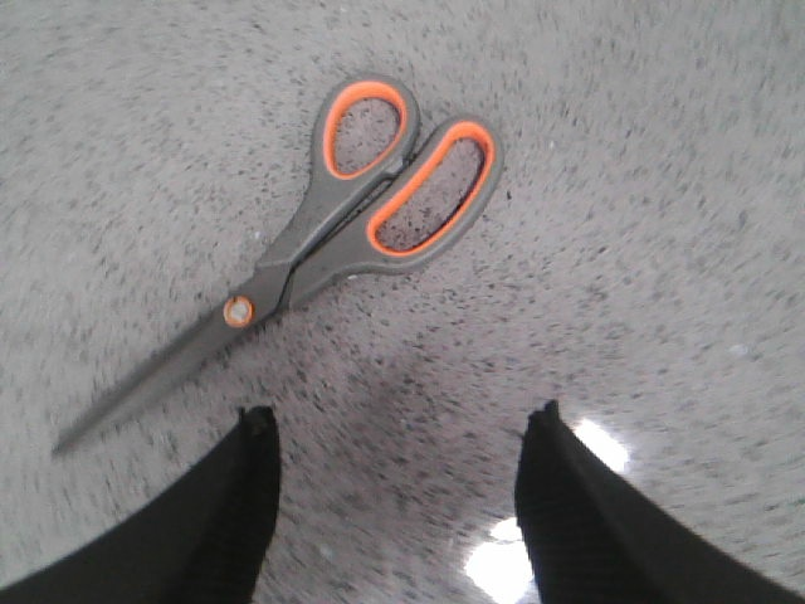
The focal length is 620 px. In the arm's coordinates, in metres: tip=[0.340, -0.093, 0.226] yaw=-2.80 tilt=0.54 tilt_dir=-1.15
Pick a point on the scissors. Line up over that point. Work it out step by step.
Scissors: at (328, 242)
Going straight down, the gripper lands at: (406, 423)
Offset right in the image ≈ -0.032 m
Offset up in the image ≈ 0.066 m
Image right, in the arm's axes = (cos(yaw), sin(yaw)) = (cos(-2.80), sin(-2.80)) = (-0.942, -0.335)
Image up, in the arm's axes = (-sin(yaw), cos(yaw)) = (0.335, -0.942)
Move = offset right × image right + offset up × image up = -0.032 × (-0.942, -0.335) + 0.066 × (0.335, -0.942) = (0.052, -0.051) m
Goal = tip + move = (0.340, -0.093) + (0.052, -0.051) = (0.392, -0.144) m
Distance to move = √(0.052² + (-0.051)²) = 0.073 m
Lined up to begin with (within 0.02 m)? 0.073 ≥ 0.02, so no
